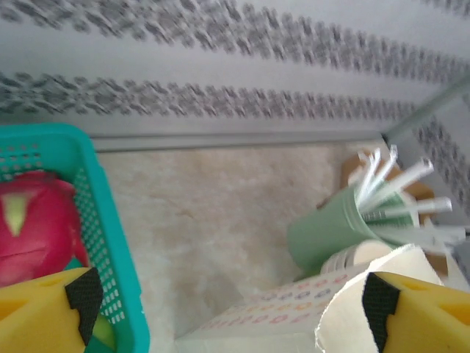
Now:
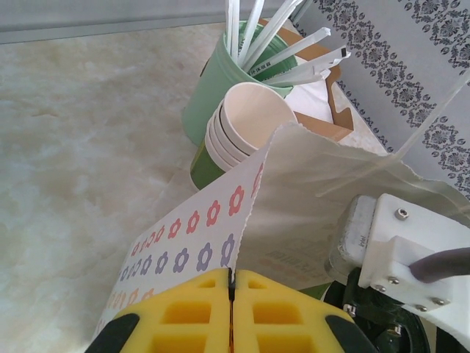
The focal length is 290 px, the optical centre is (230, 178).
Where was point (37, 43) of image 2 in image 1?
[188, 152]
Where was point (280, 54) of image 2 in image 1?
[396, 209]
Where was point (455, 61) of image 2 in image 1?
out of view
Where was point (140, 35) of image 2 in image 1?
[263, 151]
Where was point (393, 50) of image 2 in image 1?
out of view
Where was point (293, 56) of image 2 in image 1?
[409, 214]
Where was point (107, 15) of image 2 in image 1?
[240, 131]
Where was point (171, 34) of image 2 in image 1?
[287, 152]
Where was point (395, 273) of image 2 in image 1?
out of view
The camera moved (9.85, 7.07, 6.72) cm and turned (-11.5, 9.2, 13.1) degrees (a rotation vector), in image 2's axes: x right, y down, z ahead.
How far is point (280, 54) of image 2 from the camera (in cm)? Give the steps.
In image 1: (396, 209)
Lens distortion: small
Without the rotation = (396, 209) rotated by (11.5, -9.2, -13.1) degrees = (337, 120)
Parallax in y = 120 - 54 = 66 px
Pixels from centre = 120 - 178 = -58 px
Depth = (focal length * move down - pixels from centre * move ahead) / parallax = (290 * 7.07 - (-58) * 6.72) / 66 = (2050.3 - (-389.76)) / 66 = 2440.06 / 66 = 37.0 cm
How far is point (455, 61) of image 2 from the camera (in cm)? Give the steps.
In image 1: out of view, so can't triangulate
Depth: about 57.2 cm
